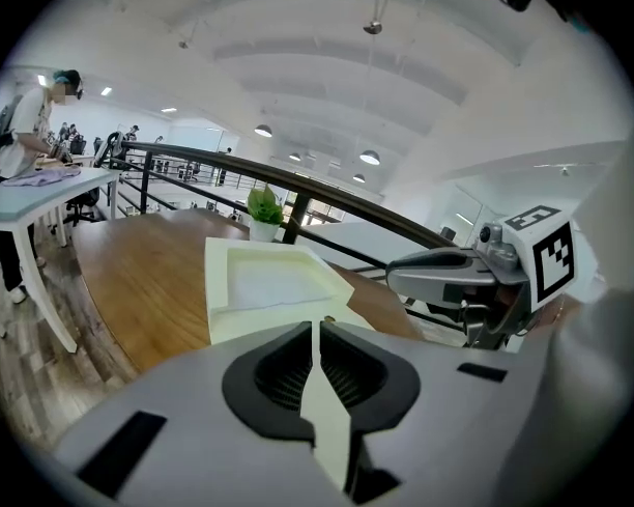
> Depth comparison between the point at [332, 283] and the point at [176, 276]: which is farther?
The point at [332, 283].
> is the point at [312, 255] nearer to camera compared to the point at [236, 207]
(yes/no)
Yes.
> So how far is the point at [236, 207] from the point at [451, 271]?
Around 845 mm.
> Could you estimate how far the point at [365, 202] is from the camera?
Around 588 mm.
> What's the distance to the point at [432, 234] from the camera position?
Around 575 mm.
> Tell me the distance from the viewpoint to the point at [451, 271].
Around 120 mm.
